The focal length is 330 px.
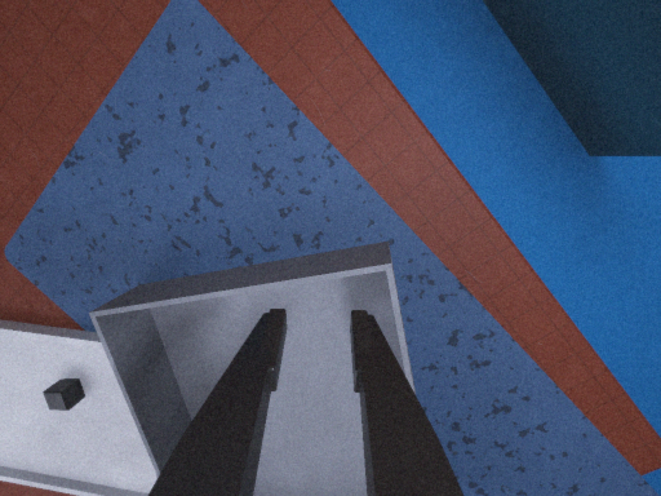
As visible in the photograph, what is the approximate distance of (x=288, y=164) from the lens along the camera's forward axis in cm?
20.9

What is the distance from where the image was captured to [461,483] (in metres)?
0.255

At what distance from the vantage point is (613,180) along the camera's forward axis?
2.439 ft

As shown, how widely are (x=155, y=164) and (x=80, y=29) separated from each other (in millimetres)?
89

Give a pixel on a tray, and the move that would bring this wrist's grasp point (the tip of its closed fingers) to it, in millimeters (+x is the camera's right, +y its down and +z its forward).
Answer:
(314, 368), offset (-7, 57, 101)

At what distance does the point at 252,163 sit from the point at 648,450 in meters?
0.329

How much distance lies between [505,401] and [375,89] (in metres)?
0.223

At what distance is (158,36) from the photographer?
7.84 inches

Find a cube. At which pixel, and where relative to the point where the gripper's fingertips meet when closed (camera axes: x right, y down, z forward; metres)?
(63, 394), offset (-0.202, 0.084, 0.119)

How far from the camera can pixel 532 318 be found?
0.215 metres

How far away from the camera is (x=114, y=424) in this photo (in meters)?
0.283

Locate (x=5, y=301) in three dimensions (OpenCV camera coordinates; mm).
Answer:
(-261, 43, 269)

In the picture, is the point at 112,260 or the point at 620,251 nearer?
the point at 112,260

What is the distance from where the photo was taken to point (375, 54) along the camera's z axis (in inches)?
29.16

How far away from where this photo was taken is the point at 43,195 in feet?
0.780

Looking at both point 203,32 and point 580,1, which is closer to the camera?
point 203,32

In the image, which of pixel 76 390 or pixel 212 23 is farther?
pixel 76 390

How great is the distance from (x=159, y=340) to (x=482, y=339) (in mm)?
231

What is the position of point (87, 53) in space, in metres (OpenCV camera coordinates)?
(-0.151, -0.121, 0.208)
